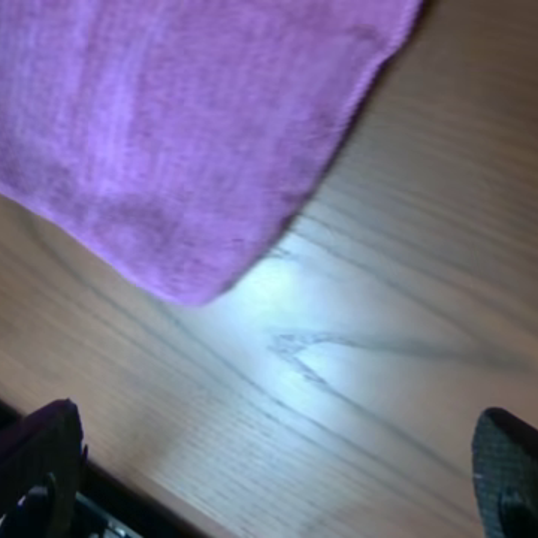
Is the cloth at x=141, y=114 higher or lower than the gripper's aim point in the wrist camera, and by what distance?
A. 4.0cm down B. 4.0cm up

B

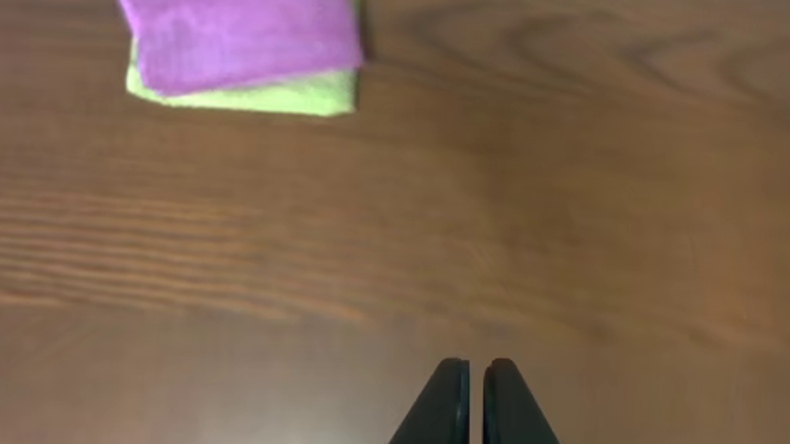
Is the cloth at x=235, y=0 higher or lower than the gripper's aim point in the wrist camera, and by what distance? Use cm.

1.9cm up

